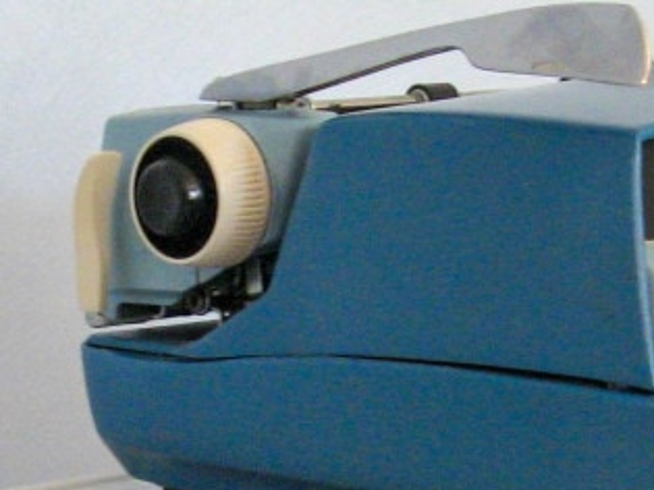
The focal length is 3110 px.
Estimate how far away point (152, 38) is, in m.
1.172
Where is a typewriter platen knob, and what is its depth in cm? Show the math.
Location: (202, 194)
Edges: (198, 119), (204, 266)
Size in the image = sqrt((204 - 198)**2 + (266 - 119)**2) = 147 px
True size ~ 4.0 cm
Distance from the camera = focal length * true size / size in the image = 3110 * 4.0 / 147 = 84.6 cm
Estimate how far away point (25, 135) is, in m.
1.134
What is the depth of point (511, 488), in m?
0.805
